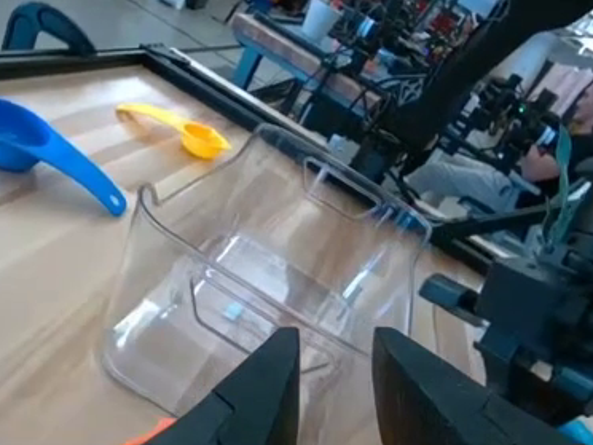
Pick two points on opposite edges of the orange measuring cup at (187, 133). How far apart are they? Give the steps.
Real size ≈ 12.1 cm
Edges: (128, 104), (222, 151)
Size in pixels = √((222 − 128)² + (151 − 104)²) = 105 px
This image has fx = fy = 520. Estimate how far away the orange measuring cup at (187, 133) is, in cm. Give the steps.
Depth = focal length × real size / size in pixels = 520 × 12.1 / 105 = 59.9 cm
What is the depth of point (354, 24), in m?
2.129
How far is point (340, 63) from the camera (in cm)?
193.4
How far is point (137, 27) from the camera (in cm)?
415.7
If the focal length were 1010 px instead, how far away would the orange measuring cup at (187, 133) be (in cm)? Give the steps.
Depth = focal length × real size / size in pixels = 1010 × 12.1 / 105 = 116.4 cm
